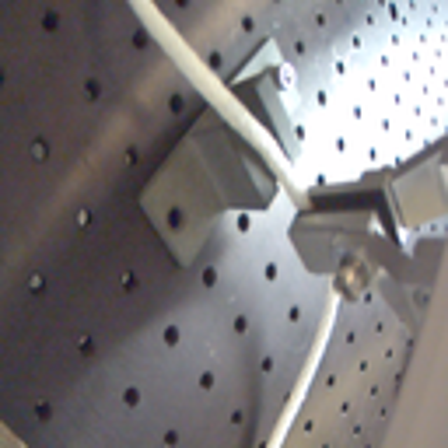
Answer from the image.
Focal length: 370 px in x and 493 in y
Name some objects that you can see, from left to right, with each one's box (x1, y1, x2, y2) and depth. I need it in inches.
- white cable: [130, 0, 312, 210]; 4.5 in
- gray metal bracket: [140, 38, 298, 266]; 5.7 in
- white cable: [266, 280, 340, 448]; 6.9 in

